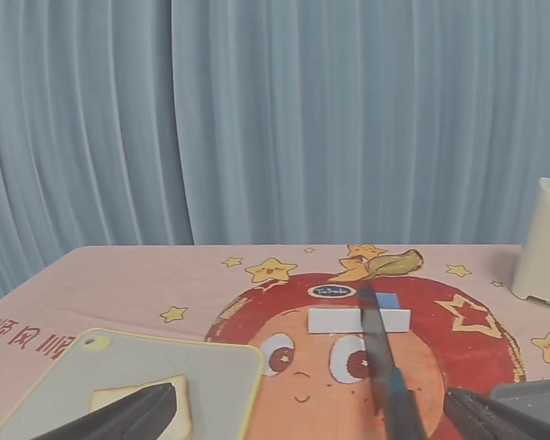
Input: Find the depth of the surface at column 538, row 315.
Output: Roughly 0.261 meters from the viewpoint.
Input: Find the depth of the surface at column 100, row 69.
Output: Roughly 0.991 meters from the viewpoint.
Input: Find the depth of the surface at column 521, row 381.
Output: Roughly 0.185 meters from the viewpoint.
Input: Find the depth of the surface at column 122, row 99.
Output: Roughly 1.009 meters from the viewpoint.
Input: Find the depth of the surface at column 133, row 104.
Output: Roughly 1.005 meters from the viewpoint.
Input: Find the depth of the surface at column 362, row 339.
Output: Roughly 0.287 meters from the viewpoint.
